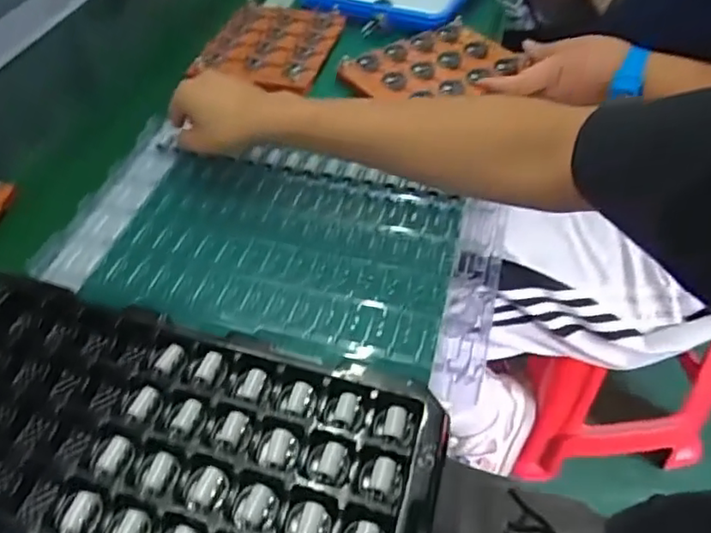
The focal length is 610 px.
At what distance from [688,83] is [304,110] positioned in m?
0.41

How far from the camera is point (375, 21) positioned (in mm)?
781

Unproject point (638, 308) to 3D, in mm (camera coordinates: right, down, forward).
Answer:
(308, 45, 714)

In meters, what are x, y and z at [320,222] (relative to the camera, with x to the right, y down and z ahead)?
(-0.032, -0.040, 0.546)

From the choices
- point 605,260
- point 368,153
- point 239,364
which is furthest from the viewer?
point 605,260

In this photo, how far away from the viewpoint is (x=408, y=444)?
0.40m

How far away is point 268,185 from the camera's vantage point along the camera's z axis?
0.57 metres

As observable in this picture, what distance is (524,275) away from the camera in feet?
2.25

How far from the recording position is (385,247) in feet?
1.71

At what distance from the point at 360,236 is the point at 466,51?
0.33 meters

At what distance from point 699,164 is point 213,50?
1.879 feet

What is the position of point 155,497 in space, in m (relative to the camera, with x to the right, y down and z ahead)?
(-0.120, 0.139, 0.359)

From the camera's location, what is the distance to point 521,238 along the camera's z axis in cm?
67.7

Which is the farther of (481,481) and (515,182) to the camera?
(481,481)

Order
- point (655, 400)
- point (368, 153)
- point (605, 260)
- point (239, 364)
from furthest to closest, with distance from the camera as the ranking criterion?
point (655, 400), point (605, 260), point (368, 153), point (239, 364)

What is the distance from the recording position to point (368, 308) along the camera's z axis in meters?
0.47

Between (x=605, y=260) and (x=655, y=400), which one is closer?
(x=605, y=260)

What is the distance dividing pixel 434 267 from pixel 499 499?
0.19m

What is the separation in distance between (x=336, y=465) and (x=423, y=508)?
5.6 cm

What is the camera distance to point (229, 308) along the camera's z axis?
46.6cm

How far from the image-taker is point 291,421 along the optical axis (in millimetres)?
392

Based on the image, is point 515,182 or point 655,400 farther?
point 655,400

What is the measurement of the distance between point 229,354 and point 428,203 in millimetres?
227
